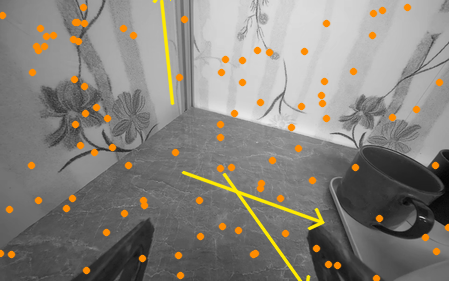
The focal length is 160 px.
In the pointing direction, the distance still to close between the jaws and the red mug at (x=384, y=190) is eight centimetres.
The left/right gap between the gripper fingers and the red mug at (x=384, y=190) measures nineteen centimetres right.
